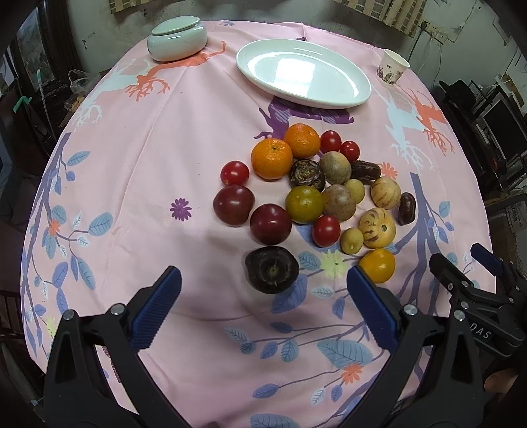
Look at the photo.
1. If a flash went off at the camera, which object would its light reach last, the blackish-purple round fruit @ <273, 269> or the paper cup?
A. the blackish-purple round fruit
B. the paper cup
B.
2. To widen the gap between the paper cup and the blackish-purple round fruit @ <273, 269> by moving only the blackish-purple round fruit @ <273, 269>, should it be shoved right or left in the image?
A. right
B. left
B.
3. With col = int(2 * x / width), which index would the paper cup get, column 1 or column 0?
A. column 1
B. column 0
A.
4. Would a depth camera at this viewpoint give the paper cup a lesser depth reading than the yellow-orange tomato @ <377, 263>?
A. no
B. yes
A.
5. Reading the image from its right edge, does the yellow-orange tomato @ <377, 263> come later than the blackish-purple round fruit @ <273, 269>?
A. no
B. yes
A.
